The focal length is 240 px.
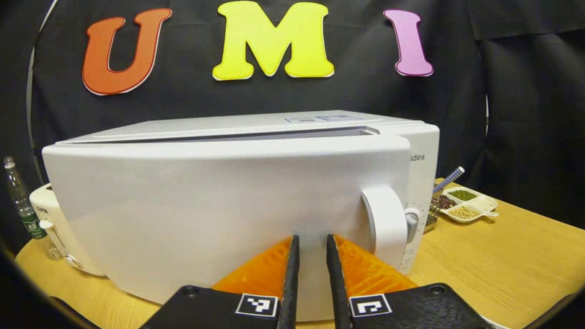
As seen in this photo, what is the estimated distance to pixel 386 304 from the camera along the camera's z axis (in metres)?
0.066

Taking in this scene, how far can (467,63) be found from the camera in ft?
1.994

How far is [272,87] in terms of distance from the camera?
569mm

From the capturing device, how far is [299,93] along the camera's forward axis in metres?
0.581

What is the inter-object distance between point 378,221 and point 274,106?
0.504 m

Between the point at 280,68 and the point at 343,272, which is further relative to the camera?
the point at 280,68

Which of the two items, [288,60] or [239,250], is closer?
[239,250]

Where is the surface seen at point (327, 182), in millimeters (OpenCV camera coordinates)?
(22, 14, 147)

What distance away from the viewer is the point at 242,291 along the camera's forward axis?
0.089 m

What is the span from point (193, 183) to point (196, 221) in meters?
0.032

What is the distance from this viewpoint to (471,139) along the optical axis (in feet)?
2.239

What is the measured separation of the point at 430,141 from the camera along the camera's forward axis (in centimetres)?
18.8

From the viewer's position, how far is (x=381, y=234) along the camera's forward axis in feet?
0.430

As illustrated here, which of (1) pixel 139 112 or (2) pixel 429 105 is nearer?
(1) pixel 139 112

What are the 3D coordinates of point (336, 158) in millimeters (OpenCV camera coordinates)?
(28, -4, 145)

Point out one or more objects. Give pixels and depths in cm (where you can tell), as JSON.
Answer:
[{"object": "white microwave oven", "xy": [219, 197], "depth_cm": 14.4}, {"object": "light wood-grain bench", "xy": [508, 255]}]

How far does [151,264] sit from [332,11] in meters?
0.761

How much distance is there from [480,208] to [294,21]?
0.729 m
